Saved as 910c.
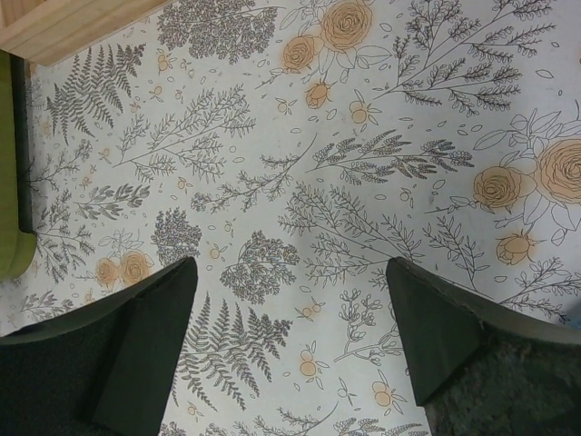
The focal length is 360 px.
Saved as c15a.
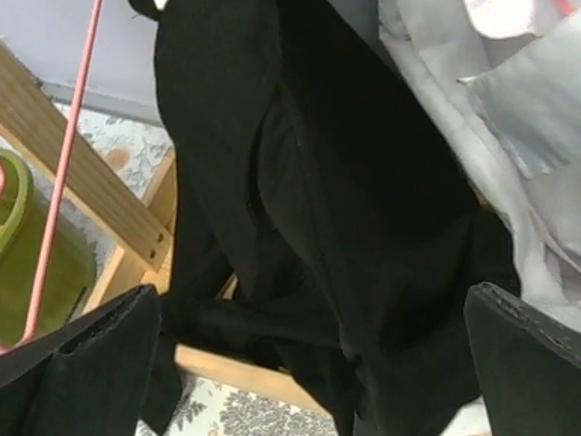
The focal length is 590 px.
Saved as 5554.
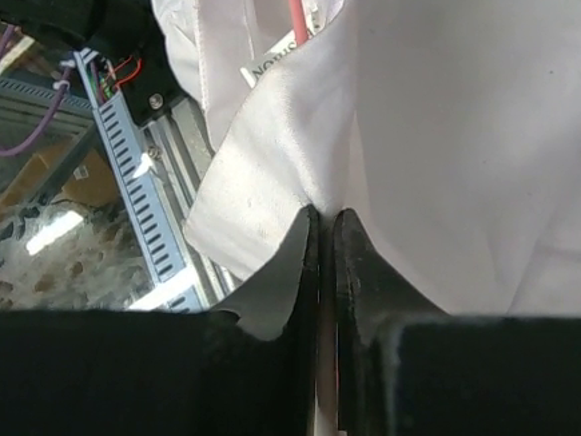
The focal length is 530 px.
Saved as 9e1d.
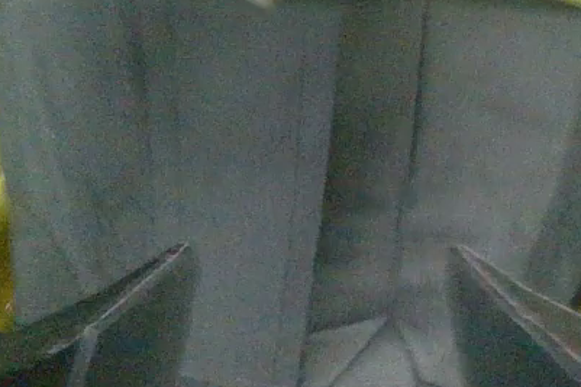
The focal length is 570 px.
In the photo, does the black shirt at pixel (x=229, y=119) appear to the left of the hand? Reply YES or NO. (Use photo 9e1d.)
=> YES.
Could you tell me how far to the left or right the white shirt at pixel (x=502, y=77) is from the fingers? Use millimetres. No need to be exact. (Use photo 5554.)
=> Right: 119 mm.
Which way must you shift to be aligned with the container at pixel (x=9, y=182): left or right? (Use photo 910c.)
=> Left.
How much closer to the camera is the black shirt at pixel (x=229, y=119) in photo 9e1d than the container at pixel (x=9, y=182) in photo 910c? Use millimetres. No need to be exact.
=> 210 mm.
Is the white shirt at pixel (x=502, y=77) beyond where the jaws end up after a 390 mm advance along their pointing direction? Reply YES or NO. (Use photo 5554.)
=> NO.
